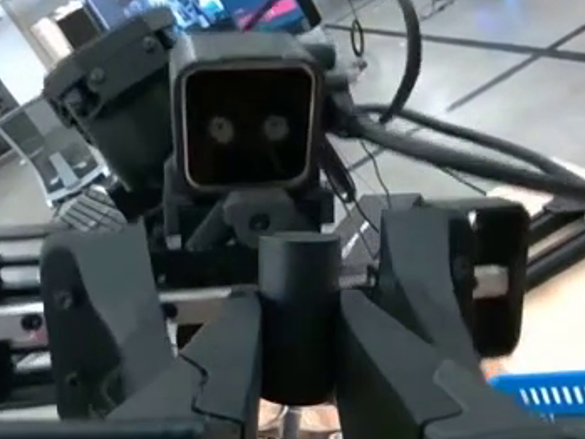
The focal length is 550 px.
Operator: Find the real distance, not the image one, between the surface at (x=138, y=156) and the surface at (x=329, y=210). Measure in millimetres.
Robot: 90mm.
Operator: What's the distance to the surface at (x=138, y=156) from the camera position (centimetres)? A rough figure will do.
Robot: 23cm.
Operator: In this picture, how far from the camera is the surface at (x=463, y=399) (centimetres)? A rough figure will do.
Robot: 6cm.
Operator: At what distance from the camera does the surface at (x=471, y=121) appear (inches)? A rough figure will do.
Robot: 109in.
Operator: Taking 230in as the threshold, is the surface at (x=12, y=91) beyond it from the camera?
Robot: Nope.
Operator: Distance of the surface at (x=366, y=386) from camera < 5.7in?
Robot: Yep.
